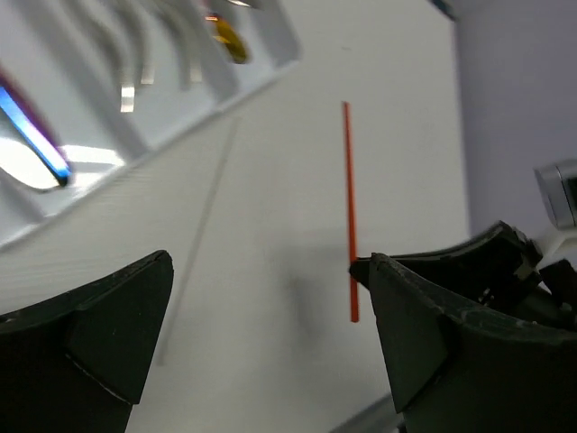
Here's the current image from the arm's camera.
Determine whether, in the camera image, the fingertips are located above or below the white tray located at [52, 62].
The fingertips appear below the white tray located at [52, 62] in the camera image.

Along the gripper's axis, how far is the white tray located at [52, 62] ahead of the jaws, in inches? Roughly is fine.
6 inches forward.

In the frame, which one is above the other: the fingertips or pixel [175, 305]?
In the frame, the fingertips are above pixel [175, 305].

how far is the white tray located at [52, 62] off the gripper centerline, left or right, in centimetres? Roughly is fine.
15 centimetres left, roughly.

